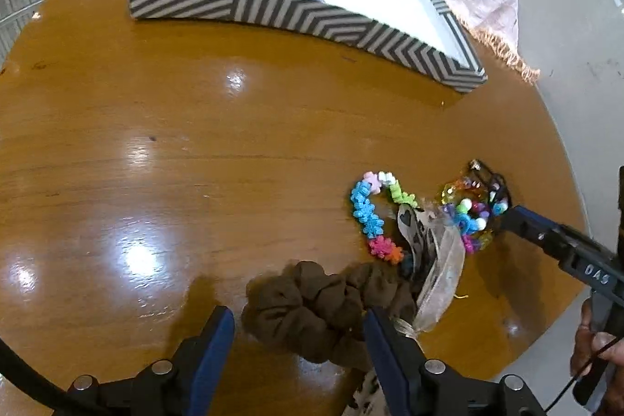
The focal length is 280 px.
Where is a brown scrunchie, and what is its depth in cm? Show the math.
Pixel: (309, 311)
Edges: (320, 362), (335, 274)
Size in pixels = √((335 − 320)² + (362 − 274)²) = 89 px
Actual size ≈ 4.2 cm
Depth = focal length × actual size / size in pixels = 280 × 4.2 / 89 = 13.2 cm
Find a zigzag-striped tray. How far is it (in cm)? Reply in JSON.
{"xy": [380, 7], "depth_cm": 22.7}
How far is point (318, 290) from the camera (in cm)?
12.5
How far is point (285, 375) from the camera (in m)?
0.134
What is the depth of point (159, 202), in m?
0.129
